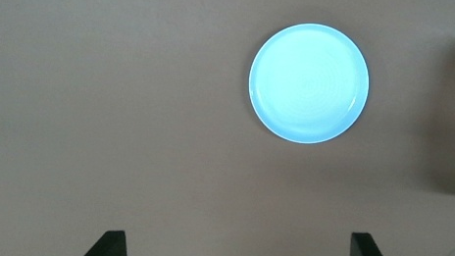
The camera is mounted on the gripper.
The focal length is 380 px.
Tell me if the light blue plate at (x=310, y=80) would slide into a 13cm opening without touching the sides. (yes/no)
No.
